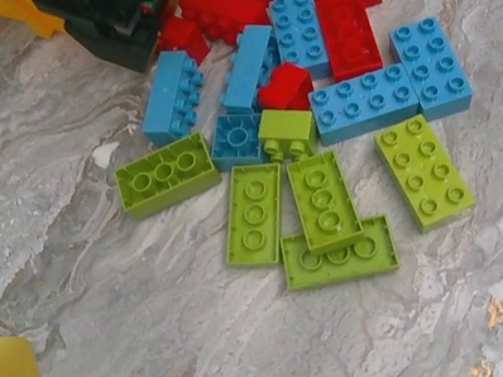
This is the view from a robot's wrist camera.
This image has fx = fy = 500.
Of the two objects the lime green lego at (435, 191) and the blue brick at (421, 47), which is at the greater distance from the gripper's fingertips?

the blue brick

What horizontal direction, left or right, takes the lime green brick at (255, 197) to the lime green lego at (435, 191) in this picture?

right

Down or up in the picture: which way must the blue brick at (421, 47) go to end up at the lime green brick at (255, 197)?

down

